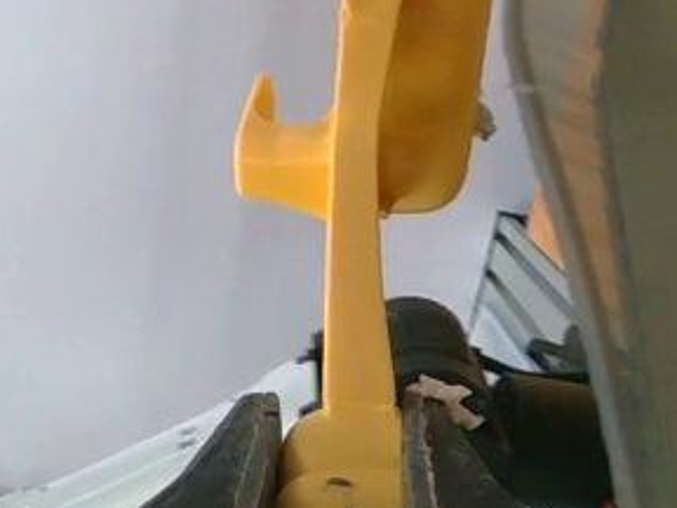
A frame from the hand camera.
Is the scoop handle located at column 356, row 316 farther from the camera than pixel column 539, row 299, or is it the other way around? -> Pixel column 539, row 299.
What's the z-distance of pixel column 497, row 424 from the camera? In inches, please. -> 17.2in.
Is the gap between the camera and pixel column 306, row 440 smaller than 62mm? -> No.
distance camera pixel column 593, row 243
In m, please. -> 0.360m.
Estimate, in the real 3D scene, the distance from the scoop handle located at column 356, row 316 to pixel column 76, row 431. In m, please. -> 0.693m.
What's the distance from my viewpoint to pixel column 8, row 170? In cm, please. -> 72.2cm.
